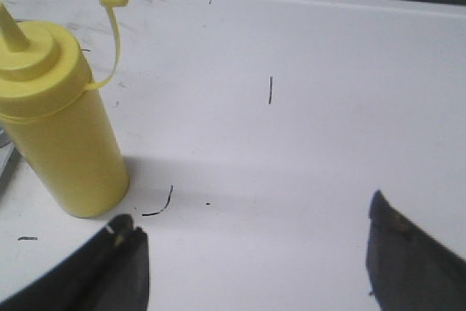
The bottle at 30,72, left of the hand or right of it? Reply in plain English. Relative to my fingers, the bottle at 30,72 is on my left.
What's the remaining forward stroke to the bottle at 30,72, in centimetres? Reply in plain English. Only counting the approach direction, the bottle at 30,72 is forward of the fingertip plane by 12.9 cm.
